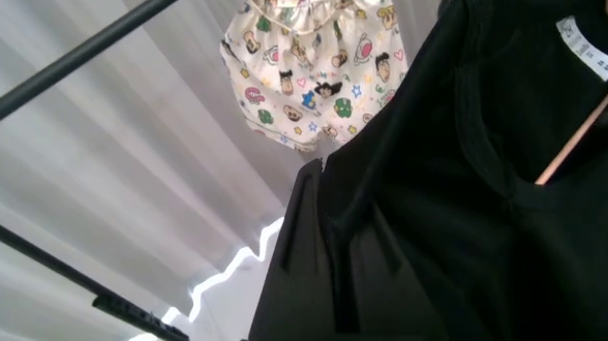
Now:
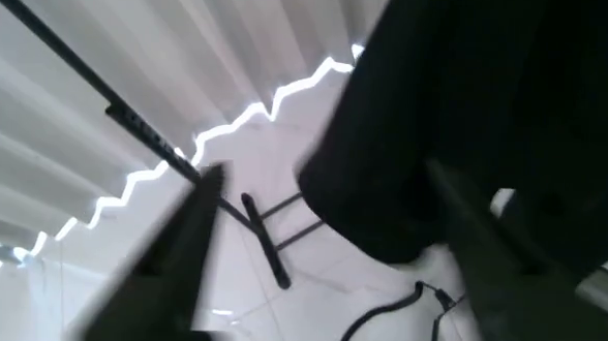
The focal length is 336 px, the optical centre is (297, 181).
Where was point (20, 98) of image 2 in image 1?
[23, 293]
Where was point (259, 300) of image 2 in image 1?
out of view
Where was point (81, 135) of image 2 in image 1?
[80, 314]
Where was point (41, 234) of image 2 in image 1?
out of view
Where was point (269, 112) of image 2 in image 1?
[256, 253]
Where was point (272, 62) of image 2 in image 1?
[251, 208]
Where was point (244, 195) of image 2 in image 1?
out of view
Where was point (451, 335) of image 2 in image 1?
out of view
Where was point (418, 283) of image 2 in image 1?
out of view
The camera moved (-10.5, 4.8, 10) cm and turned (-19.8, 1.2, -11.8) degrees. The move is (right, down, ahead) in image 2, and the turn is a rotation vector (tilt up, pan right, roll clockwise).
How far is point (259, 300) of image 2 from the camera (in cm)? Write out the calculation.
Same point in image 1: out of view, so can't triangulate
Depth ≈ 110.6 cm
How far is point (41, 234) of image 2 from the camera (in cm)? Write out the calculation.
Same point in image 1: out of view, so can't triangulate
Depth ≈ 146.9 cm
